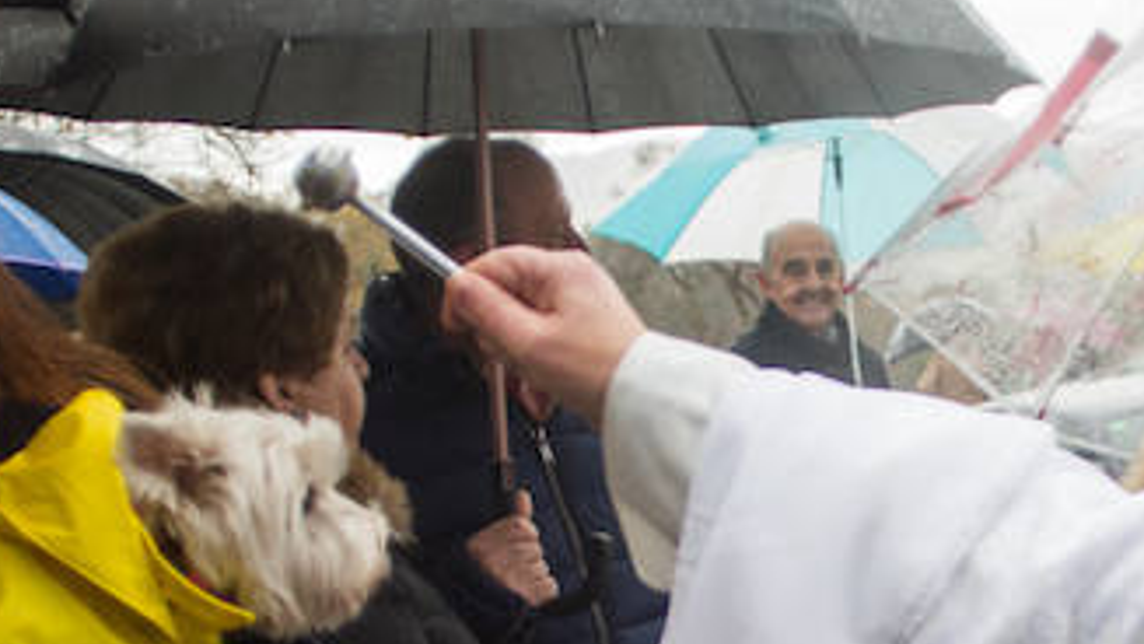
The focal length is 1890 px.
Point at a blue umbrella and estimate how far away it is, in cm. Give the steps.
Pixel: (795, 183)
Edges: (596, 225), (1002, 124)
Span in the image = √((1002 - 596)² + (225 - 124)²) = 418 px
True span ≈ 83.5 cm
Depth = focal length · true span / span in the image = 1890 · 83.5 / 418 = 377.5 cm
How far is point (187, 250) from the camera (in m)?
1.539
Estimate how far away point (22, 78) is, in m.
1.679
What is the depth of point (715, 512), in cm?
99.8
